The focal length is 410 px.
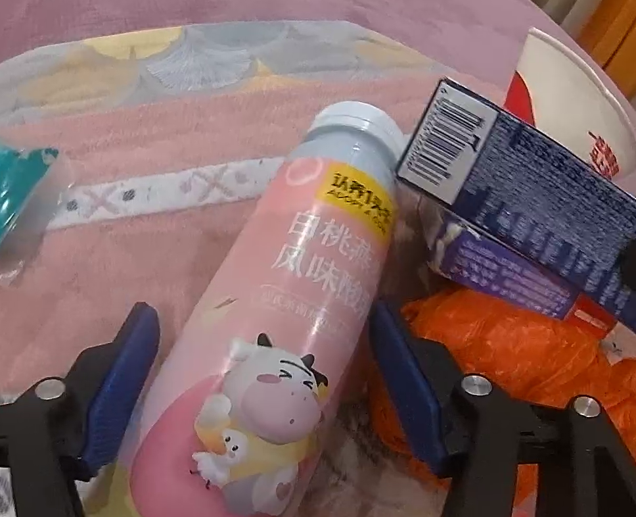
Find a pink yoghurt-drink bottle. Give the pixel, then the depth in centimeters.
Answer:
[266, 337], 9.2 centimeters

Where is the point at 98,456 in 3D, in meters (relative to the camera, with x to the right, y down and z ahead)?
(-0.041, 0.041, 0.064)

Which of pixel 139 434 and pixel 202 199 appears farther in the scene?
pixel 202 199

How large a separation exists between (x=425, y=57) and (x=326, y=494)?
0.268 metres

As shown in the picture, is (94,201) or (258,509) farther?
(94,201)

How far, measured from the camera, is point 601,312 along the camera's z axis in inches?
4.52

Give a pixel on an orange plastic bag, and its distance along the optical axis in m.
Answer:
(516, 364), 0.106 m

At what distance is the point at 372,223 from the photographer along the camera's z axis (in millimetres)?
119

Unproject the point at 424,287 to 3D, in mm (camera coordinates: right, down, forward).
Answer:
(44, 12, 164)

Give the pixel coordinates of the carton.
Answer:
[529,193]

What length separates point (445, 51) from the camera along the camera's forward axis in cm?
64.5

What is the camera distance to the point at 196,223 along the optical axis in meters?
0.146

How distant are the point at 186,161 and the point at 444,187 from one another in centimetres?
10.0

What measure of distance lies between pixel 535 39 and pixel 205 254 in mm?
184

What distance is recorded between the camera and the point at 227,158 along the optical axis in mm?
161

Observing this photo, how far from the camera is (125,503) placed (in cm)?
7.2

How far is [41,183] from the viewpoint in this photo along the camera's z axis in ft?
0.430

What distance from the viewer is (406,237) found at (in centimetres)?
17.1

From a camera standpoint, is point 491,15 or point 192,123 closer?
point 192,123

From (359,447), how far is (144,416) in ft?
0.267
